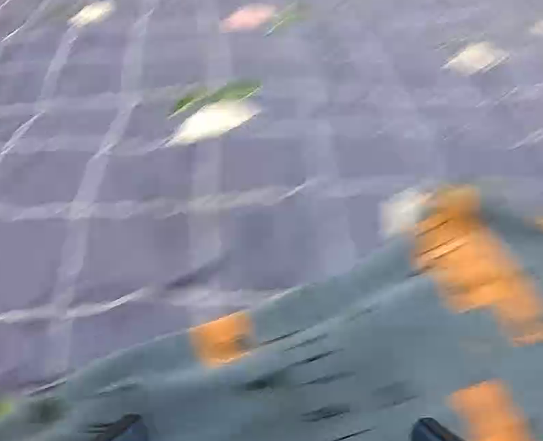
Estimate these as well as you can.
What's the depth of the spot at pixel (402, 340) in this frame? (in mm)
The camera is 196 millimetres from the spot at pixel (402, 340).
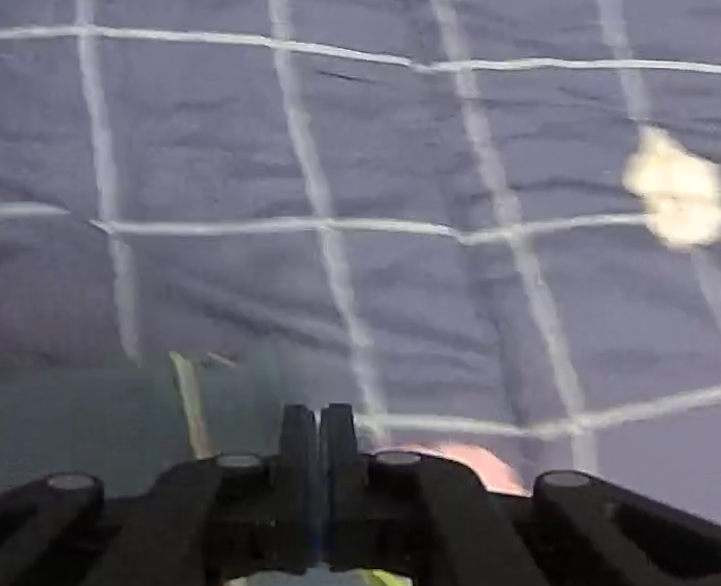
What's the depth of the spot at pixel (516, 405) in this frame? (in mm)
The camera is 242 millimetres from the spot at pixel (516, 405).
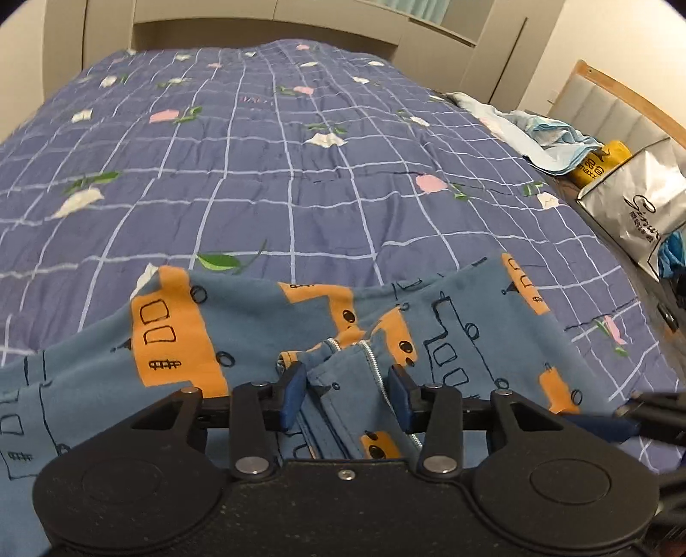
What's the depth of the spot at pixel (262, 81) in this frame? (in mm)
The camera is 531 millimetres from the spot at pixel (262, 81).
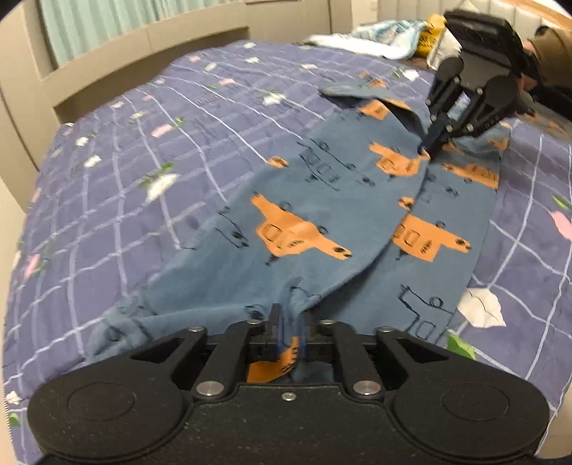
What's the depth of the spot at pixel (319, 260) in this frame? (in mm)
The camera is 207 millimetres from the spot at pixel (319, 260).
